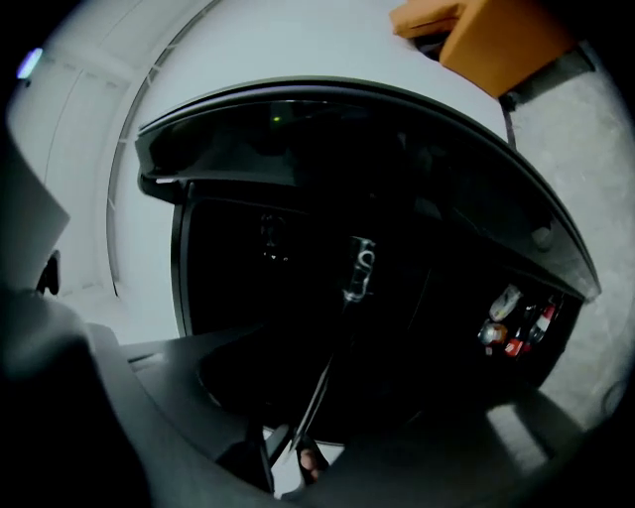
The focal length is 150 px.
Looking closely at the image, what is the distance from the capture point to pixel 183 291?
13.4cm

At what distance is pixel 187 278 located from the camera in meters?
0.13

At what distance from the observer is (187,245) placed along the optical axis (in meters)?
0.12

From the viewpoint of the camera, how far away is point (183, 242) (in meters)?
0.12

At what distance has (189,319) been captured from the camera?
0.14 metres
